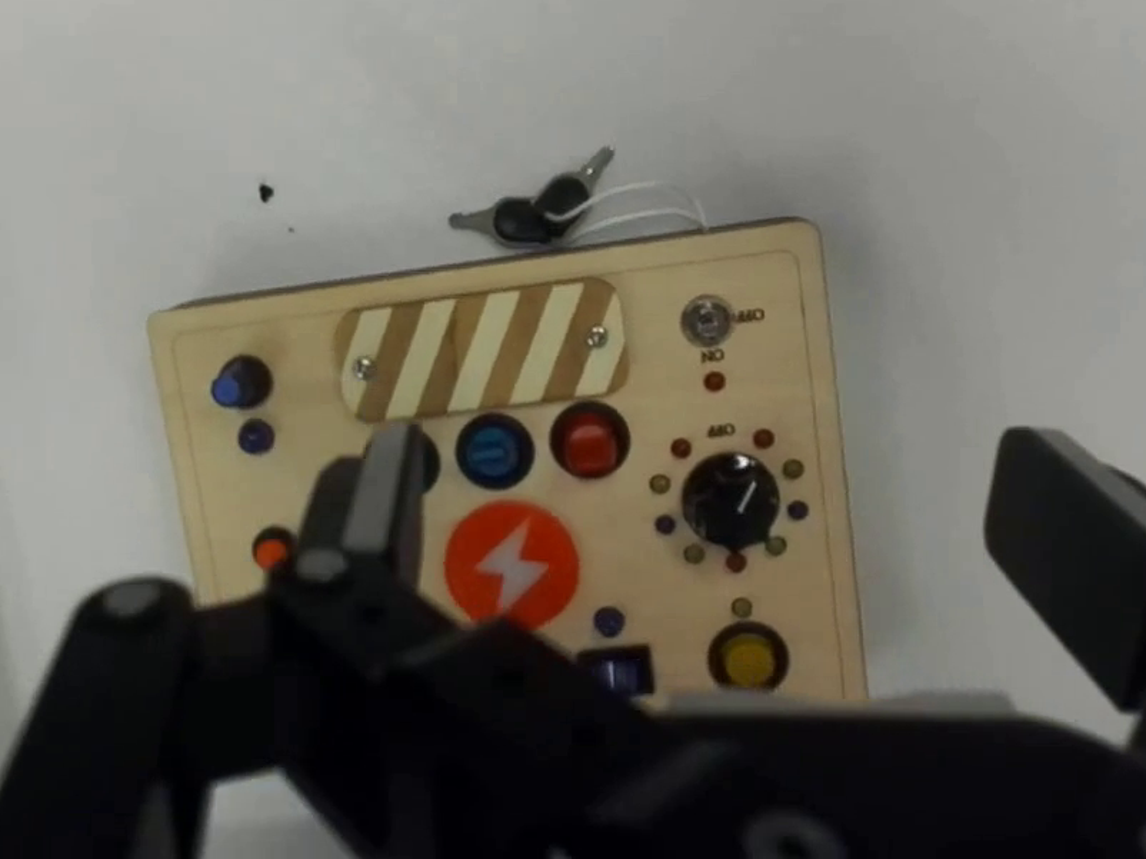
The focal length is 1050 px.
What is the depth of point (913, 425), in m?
0.313
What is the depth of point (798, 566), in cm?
29.5
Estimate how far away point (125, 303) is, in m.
0.342
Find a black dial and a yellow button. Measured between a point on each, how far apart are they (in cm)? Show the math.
Black dial: at (728, 492), depth ≈ 28.0 cm
Yellow button: at (748, 653), depth ≈ 29.7 cm
Offset across the image ≈ 4.9 cm
Depth offset = 29.7 - 28.0 = 1.7 cm
Distance = √(offset across the image² + depth offset²) = √(4.9² + 1.7²) = 5.2 cm
